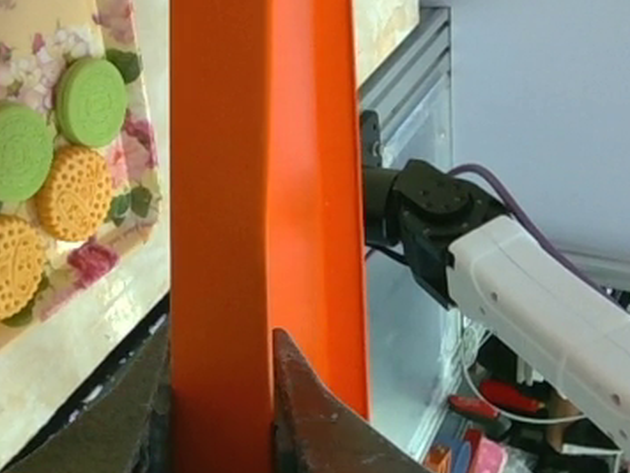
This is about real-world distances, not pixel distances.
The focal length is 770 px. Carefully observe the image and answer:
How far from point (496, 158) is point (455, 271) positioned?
1.377 feet

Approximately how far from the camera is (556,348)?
1.573 ft

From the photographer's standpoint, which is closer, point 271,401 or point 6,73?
point 271,401

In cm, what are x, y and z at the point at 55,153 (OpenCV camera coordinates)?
(-12.5, -4.0, 35.7)

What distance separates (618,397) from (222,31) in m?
0.406

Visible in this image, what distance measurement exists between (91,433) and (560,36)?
80.7 centimetres

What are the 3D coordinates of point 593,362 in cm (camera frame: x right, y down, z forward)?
(15.9, 7.3, 46.3)

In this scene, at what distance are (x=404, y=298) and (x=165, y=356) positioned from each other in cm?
76.9

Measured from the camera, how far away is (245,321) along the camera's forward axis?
0.101 metres

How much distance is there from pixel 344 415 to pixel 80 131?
30.1 centimetres

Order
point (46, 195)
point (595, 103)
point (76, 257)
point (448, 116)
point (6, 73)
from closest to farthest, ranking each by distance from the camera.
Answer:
point (6, 73), point (46, 195), point (76, 257), point (595, 103), point (448, 116)

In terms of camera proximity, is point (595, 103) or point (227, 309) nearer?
point (227, 309)

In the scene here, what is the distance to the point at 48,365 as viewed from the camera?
391mm

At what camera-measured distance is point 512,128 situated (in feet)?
2.949

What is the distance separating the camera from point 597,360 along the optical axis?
18.26 inches

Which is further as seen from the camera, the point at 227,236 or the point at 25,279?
the point at 25,279

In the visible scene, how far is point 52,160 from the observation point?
1.146ft

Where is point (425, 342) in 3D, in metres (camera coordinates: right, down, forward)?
(0.135, 0.134, 0.988)

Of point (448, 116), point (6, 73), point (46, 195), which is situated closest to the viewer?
point (6, 73)

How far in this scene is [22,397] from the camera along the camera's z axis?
37.7 centimetres

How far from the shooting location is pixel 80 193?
36.9cm

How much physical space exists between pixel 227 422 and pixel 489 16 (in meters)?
0.797

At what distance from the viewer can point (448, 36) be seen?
861 mm
